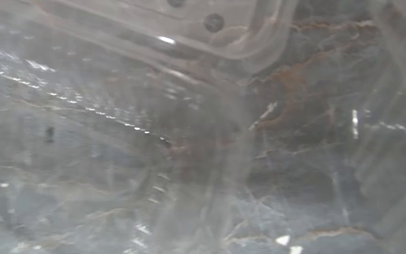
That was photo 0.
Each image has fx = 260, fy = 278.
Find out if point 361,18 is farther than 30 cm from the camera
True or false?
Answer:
false
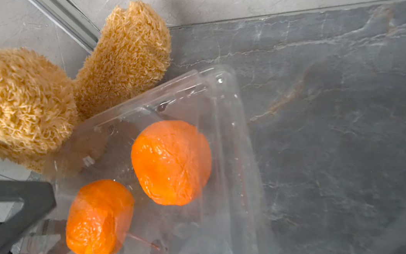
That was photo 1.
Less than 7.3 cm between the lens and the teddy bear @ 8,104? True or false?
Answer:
false
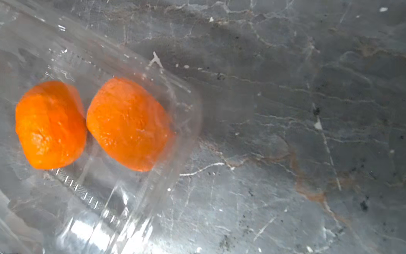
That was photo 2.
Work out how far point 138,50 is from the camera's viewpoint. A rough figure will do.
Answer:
around 19 cm
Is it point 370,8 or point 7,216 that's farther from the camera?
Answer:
point 7,216
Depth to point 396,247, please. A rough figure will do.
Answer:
around 16 cm
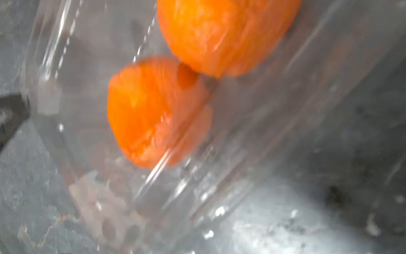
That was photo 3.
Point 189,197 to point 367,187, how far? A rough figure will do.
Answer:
around 9 cm
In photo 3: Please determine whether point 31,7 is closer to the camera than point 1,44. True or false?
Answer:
true
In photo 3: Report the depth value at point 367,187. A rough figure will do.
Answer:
around 12 cm
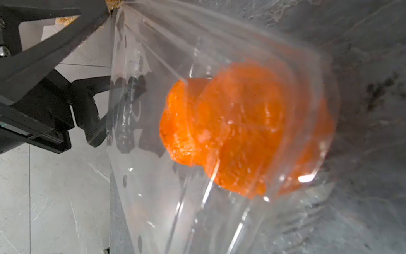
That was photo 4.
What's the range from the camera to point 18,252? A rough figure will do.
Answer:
around 53 cm
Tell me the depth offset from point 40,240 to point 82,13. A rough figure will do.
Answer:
around -41 cm
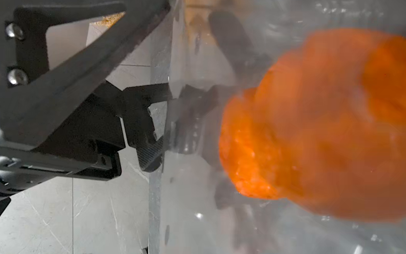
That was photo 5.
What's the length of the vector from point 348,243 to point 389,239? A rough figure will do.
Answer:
around 2 cm
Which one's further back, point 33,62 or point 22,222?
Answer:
point 22,222
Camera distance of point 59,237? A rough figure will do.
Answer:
around 57 cm
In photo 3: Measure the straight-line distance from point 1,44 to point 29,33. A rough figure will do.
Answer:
around 9 cm
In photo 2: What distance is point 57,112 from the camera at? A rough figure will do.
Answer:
around 16 cm
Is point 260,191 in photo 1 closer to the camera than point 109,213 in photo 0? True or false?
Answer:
false
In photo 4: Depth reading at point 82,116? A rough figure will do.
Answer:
around 23 cm
